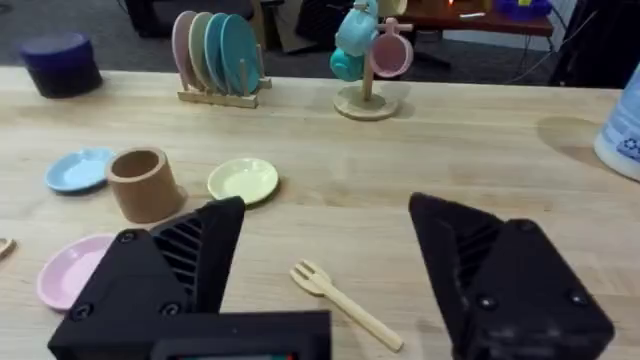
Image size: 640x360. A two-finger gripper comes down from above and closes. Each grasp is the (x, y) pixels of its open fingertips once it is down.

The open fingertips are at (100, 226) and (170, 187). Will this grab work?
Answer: No

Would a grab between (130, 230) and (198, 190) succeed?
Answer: No

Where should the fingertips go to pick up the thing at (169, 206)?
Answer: [[103, 199], [182, 172]]

